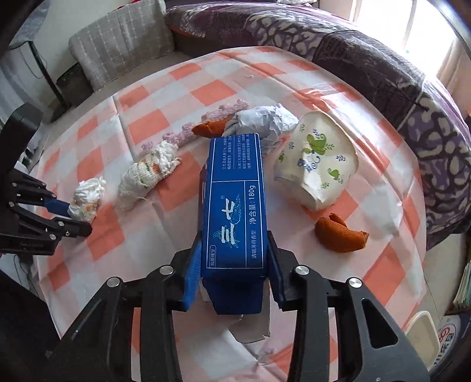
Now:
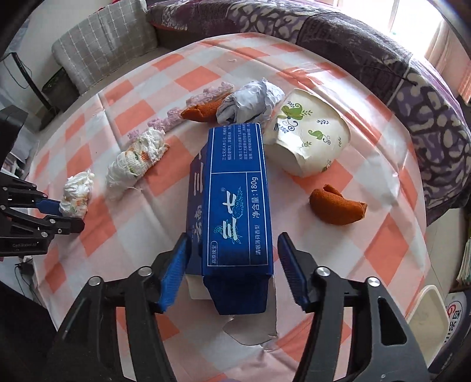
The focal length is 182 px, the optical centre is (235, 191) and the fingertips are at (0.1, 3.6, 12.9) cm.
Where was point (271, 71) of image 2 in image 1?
[287, 90]
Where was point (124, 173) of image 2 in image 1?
[134, 183]
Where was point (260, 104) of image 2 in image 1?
[264, 127]
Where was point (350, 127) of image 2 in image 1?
[360, 155]
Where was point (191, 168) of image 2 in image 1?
[200, 181]
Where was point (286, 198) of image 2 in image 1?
[295, 227]
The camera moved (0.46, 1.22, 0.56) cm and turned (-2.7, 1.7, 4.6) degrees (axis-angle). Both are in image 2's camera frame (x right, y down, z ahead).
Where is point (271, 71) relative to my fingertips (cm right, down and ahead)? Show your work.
In image 1: (287, 90)
Lens distortion: too large to triangulate
Estimated depth ~ 22.5 cm
Right of the camera ~ 5.4 cm
Down from the camera ~ -18.1 cm
Offset = (right, down, depth) - fingertips = (5.4, -18.1, 22.5) - (0.1, 3.6, 12.9) = (5.3, -21.7, 9.6) cm
Between the fingers? no
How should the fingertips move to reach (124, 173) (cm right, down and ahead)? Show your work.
In image 1: (134, 183)
Lens distortion: too large to triangulate
Estimated depth ~ 14.7 cm
Right of the camera ~ -10.4 cm
Down from the camera ~ -1.7 cm
Offset = (right, down, depth) - fingertips = (-10.4, -1.7, 14.7) - (0.1, 3.6, 12.9) = (-10.5, -5.3, 1.8) cm
Between the fingers? no
